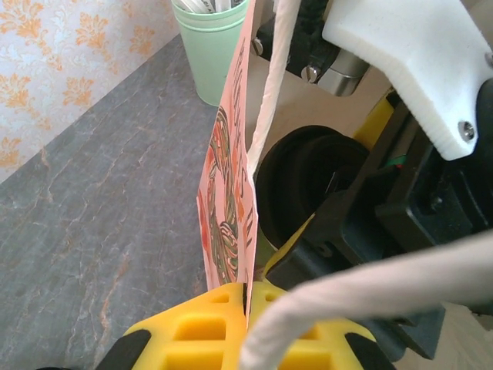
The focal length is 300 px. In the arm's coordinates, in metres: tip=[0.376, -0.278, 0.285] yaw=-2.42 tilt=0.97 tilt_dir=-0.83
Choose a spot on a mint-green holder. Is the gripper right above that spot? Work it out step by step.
Mint-green holder: at (208, 53)
Going straight down, the gripper lands at: (259, 339)
Gap right in the image ≈ -0.058 m
Gap up in the image ≈ 0.336 m
Image right, in the arm's axes = (cos(yaw), sin(yaw)) = (cos(-2.42), sin(-2.42)) = (-0.751, -0.661)
Image up, in the arm's axes = (-sin(yaw), cos(yaw)) = (0.661, -0.751)
Move = gap right × image right + gap up × image up = -0.058 × (-0.751, -0.661) + 0.336 × (0.661, -0.751) = (0.266, -0.214) m
Goal = tip + move = (0.376, -0.278) + (0.266, -0.214) = (0.642, -0.492) m
Distance to move = √(0.266² + (-0.214)²) = 0.341 m
Lined up (within 0.02 m)? 0.341 ≥ 0.02, so no
